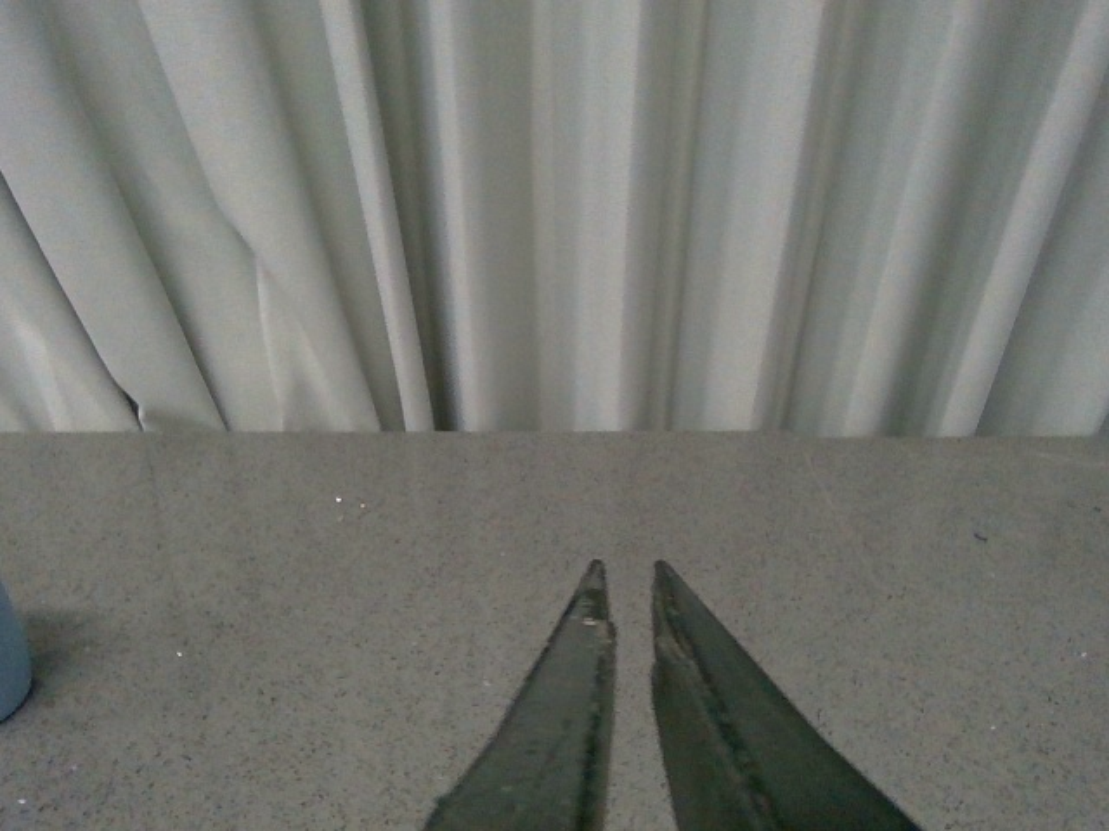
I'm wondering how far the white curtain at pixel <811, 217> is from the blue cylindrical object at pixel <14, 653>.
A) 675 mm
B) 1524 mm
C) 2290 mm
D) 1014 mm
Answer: A
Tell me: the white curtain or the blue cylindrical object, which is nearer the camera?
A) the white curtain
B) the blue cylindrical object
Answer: B
